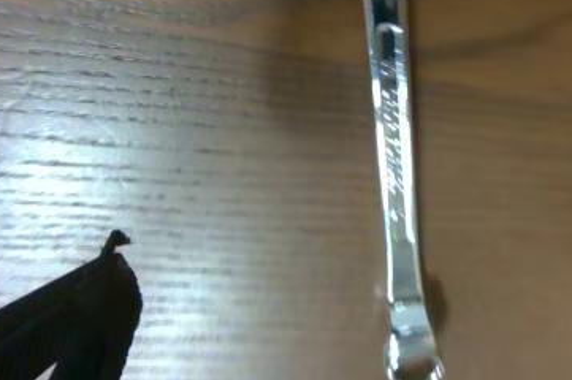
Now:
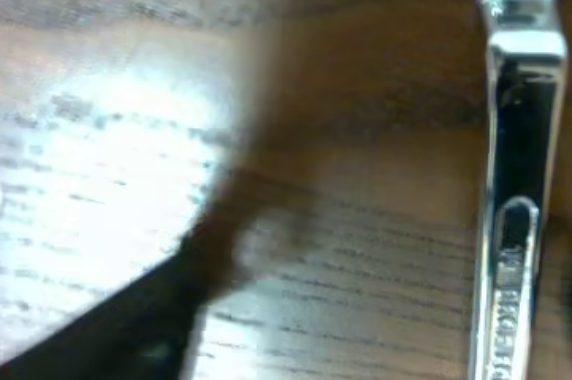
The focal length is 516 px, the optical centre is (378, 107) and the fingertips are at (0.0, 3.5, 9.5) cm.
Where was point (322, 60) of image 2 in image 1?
out of view
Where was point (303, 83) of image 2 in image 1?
out of view
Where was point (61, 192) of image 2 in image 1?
[76, 70]
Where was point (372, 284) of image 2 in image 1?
[306, 112]
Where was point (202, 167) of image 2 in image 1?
[177, 39]
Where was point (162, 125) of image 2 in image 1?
[146, 13]
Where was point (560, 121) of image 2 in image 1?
out of view
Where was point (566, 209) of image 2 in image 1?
[421, 44]
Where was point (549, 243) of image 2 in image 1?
[414, 65]
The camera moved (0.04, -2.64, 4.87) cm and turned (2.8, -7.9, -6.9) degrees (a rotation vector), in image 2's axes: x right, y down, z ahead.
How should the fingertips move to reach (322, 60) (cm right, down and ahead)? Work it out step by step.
Same point in image 1: out of view, so can't triangulate
Estimated depth ≈ 8.6 cm
Right of the camera = (x − centre x) × depth / focal length = (322 − 378) × 8.6 / 516 = -0.9 cm
Down from the camera = (y − centre y) × depth / focal length = (60 − 107) × 8.6 / 516 = -0.8 cm
Offset = (right, down, depth) − fingertips = (-0.9, -0.8, 8.6) − (0.0, 3.5, 9.5) = (-0.9, -4.3, -0.9) cm
Between the fingers? no
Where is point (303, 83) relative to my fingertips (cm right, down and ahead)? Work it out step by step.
Same point in image 1: out of view, so can't triangulate
Estimated depth ≈ 8.7 cm
Right of the camera = (x − centre x) × depth / focal length = (303 − 378) × 8.7 / 516 = -1.3 cm
Down from the camera = (y − centre y) × depth / focal length = (83 − 107) × 8.7 / 516 = -0.4 cm
Offset = (right, down, depth) − fingertips = (-1.3, -0.4, 8.7) − (0.0, 3.5, 9.5) = (-1.3, -3.9, -0.8) cm
Between the fingers? no
